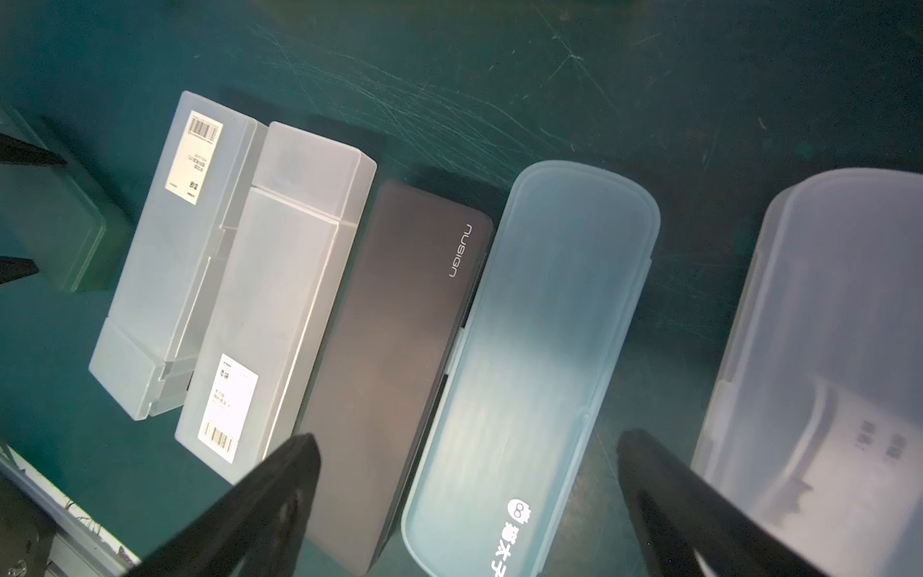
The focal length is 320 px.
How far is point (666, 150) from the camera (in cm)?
16.8
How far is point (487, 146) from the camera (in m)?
0.194
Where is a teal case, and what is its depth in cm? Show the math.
Location: (568, 263)
Opposite edges: (459, 352), (601, 401)
Span in the image = sqrt((601 - 459)^2 + (401 - 352)^2) = 150 px
True span ≈ 7.4 cm
Distance from the camera = focal length * true span / span in the image = 320 * 7.4 / 150 = 15.8 cm
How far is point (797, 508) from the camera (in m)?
0.135
